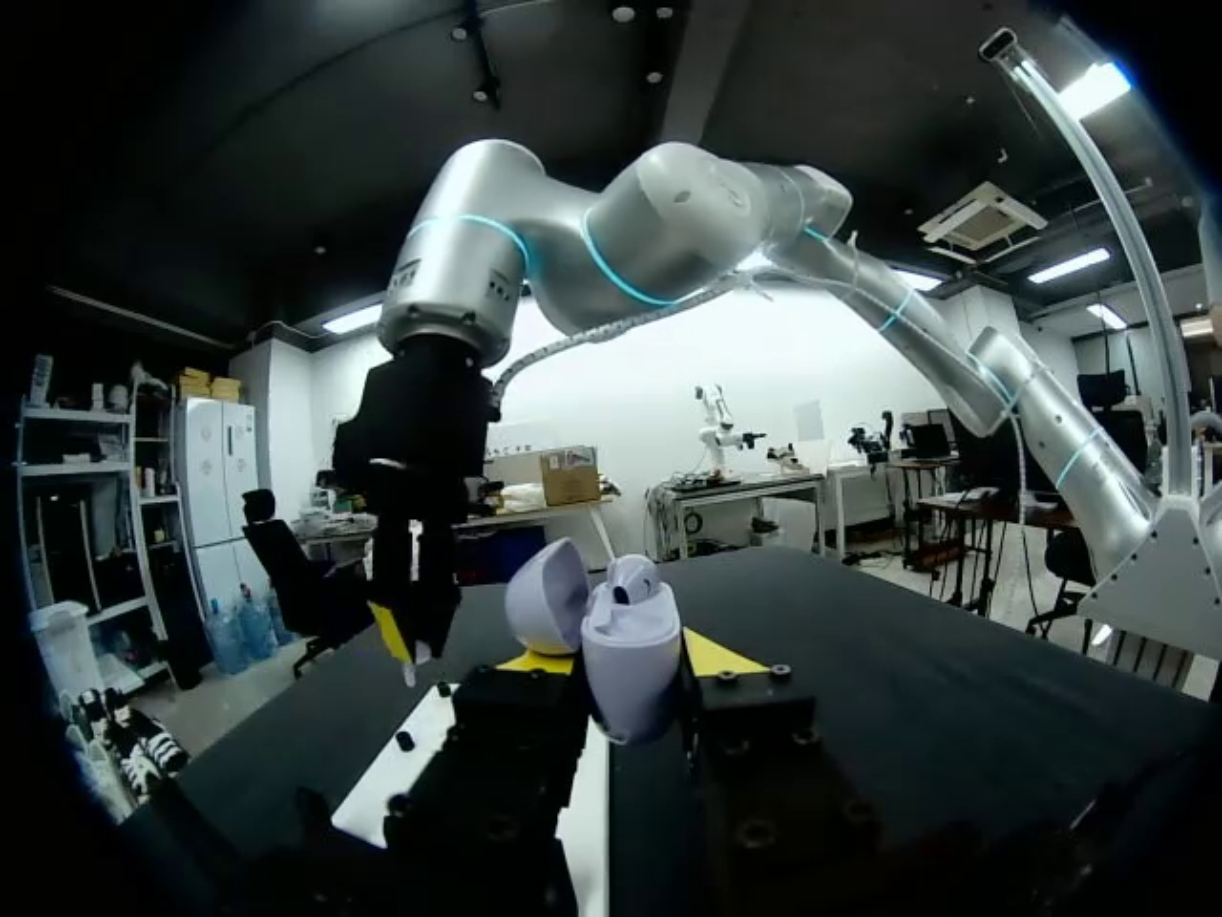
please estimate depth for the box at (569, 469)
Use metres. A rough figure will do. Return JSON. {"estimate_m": 2.5}
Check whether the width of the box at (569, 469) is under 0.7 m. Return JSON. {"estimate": true}
